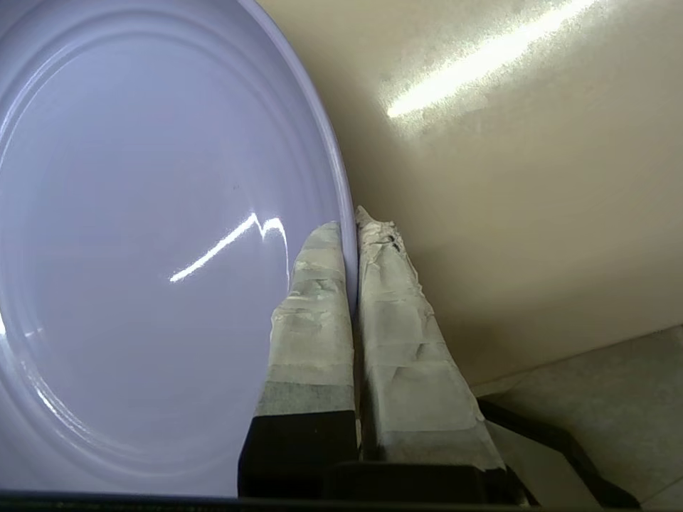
### Estimate depth: the dish at <104, 234>. Measure in inches. Digits only.
6.6

### Work out how far the counter at <531, 178> is from the camera's viewpoint. Measure in inches. Digits only.
5.2

### Is point <160, 121> out past 3 inches from the camera? True or false?
True

### For the log: distance between the dish at <104, 234> and the counter at <531, 178> (inches)? Digits only.
5.7

